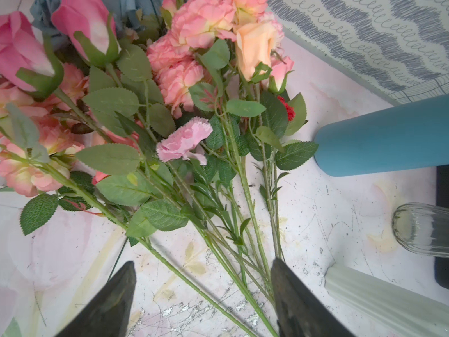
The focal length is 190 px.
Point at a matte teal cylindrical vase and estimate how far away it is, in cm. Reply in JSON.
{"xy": [423, 134], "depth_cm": 22.9}
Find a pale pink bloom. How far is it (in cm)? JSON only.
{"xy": [6, 43], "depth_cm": 13.7}
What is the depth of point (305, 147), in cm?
23.7
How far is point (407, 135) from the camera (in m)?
0.242
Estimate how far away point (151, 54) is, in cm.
21.3
